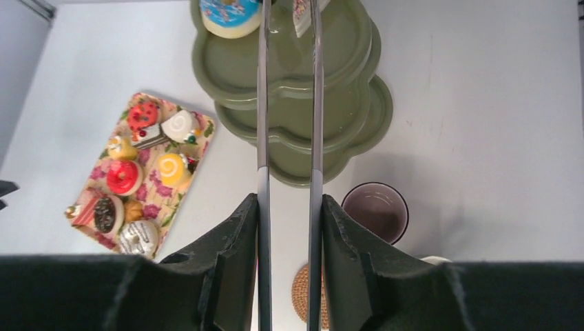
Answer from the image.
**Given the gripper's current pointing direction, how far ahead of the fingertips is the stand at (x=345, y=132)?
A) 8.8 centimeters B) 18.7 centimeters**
B)

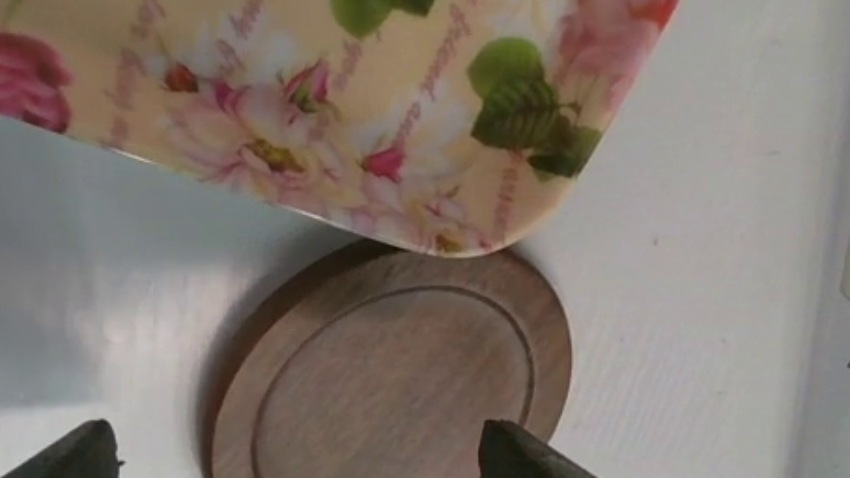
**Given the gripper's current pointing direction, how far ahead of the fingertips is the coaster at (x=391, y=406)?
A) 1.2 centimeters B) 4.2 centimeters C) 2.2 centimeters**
C)

